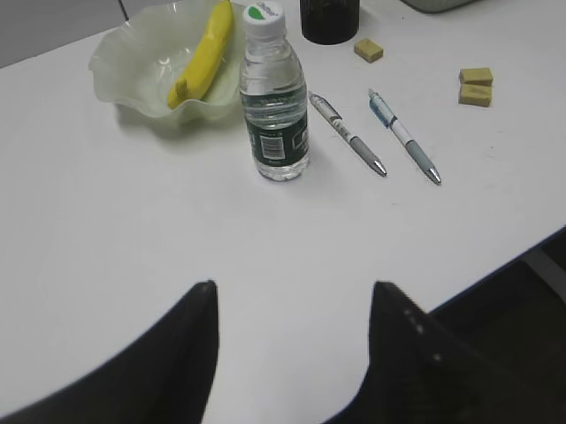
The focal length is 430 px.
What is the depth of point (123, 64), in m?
0.531
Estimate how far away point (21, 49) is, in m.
0.595
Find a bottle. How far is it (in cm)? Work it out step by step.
Position in the image: (271, 79)
Opposite edges: (242, 97), (304, 84)
Apparent span = √((304 - 242)² + (97 - 84)²) = 63 px
Actual span ≈ 5.4 cm
Depth = focal length × actual span / apparent span = 430 × 5.4 / 63 = 36.9 cm
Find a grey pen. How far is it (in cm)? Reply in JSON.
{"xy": [378, 105], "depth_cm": 48.6}
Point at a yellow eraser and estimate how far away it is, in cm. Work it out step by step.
Position in the image: (366, 49)
Opposite edges: (357, 42), (379, 58)
Apparent span = √((379 - 357)² + (58 - 42)²) = 27 px
Actual span ≈ 3.5 cm
Depth = focal length × actual span / apparent span = 430 × 3.5 / 27 = 55.7 cm
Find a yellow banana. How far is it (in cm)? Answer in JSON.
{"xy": [193, 84], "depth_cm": 48.6}
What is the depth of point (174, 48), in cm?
57.1
